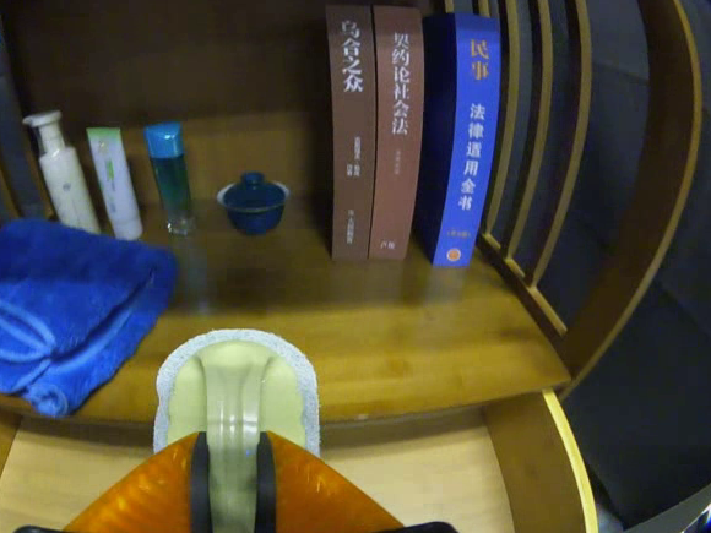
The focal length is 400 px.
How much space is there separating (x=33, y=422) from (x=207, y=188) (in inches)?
15.46

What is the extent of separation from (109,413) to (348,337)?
0.187m

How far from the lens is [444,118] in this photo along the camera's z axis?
0.318m

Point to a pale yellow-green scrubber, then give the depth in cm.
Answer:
(237,387), 14.0 cm

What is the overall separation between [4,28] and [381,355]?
0.585m

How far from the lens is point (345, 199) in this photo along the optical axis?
35.4 centimetres

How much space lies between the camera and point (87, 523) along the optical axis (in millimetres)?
58

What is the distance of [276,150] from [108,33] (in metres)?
0.269

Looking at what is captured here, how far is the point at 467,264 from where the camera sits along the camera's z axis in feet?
1.306

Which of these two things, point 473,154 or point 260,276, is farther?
point 260,276

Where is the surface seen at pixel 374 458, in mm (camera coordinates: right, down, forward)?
(29, 201, 335)

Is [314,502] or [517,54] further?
[517,54]

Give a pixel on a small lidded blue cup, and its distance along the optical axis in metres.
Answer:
(253, 202), 0.388 metres

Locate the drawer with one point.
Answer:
[568,467]

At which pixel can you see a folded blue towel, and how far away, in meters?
[49,308], 0.212 meters

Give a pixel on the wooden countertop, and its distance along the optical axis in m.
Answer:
(411, 326), 0.321 m

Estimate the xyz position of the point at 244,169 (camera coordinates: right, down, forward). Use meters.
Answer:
(-0.134, -0.141, 0.477)

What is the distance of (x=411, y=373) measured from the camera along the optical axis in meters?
0.279

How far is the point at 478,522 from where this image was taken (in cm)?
28.0

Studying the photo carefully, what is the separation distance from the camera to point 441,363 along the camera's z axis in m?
0.290

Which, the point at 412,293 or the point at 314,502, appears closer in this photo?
the point at 314,502

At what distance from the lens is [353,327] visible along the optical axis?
0.316 meters
